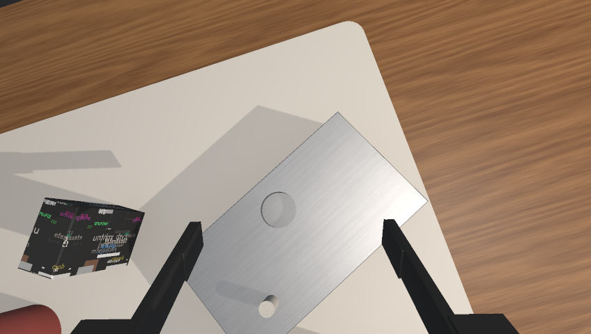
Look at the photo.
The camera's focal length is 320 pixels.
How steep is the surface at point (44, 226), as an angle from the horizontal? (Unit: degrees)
0°
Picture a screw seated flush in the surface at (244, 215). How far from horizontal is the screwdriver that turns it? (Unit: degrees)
90°
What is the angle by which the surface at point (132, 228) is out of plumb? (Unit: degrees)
0°
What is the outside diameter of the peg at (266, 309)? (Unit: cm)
0.9 cm
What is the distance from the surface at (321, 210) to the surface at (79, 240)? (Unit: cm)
14.2 cm
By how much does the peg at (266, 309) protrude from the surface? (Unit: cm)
1.6 cm
